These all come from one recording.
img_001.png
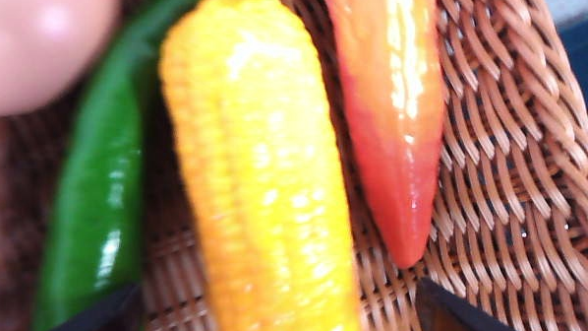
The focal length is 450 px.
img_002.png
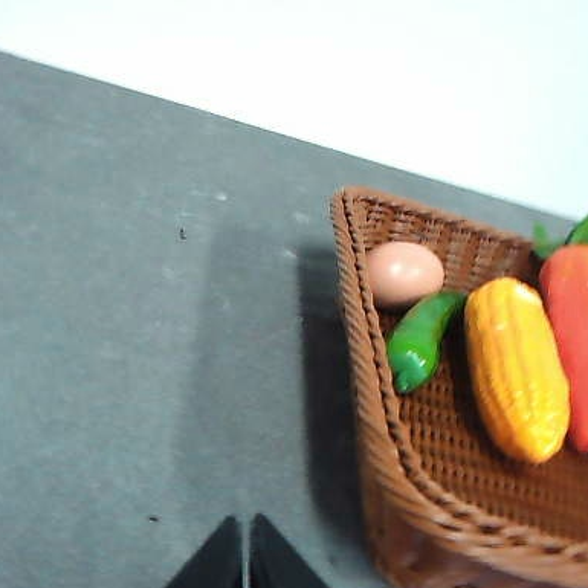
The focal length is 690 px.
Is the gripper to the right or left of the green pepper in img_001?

Right.

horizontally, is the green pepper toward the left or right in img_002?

Right.

